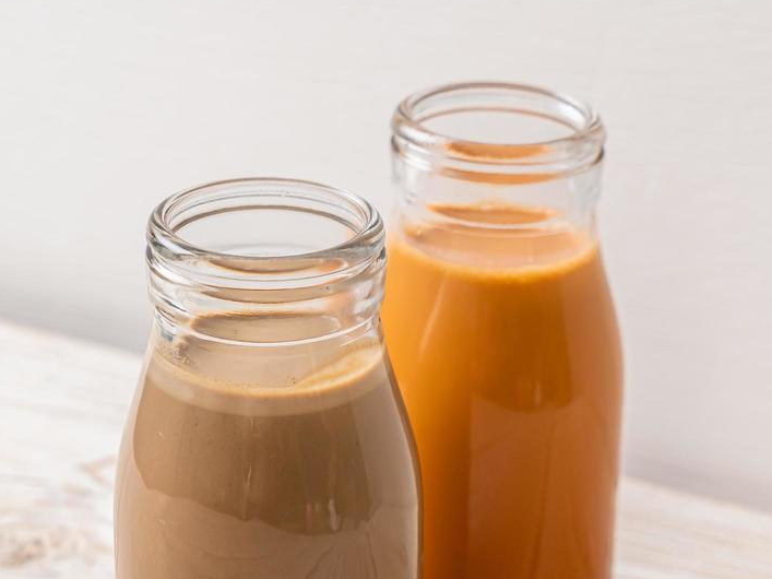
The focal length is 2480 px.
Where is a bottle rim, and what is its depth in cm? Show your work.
Location: (263, 266)
Opposite edges: (147, 253), (384, 247)
Span in pixels = √((384 − 147)² + (253 − 247)²) = 237 px
True span ≈ 4.9 cm
Depth = focal length × true span ÷ span in pixels = 2480 × 4.9 ÷ 237 = 51.3 cm
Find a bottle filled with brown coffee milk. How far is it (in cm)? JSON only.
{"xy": [270, 526], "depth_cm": 51.0}
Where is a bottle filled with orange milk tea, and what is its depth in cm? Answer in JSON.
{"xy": [507, 377], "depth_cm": 57.0}
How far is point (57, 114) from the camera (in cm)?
74.2
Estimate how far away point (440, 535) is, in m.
0.586
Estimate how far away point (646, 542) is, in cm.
68.7
